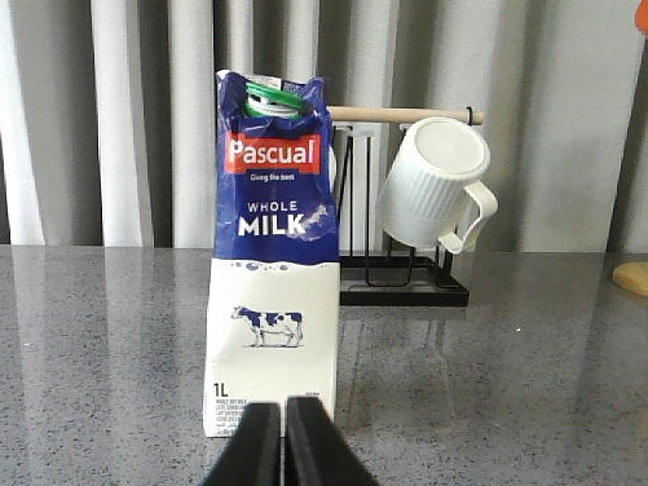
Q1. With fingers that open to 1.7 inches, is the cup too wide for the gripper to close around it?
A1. Yes

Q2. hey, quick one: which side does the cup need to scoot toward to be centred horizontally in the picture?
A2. Left

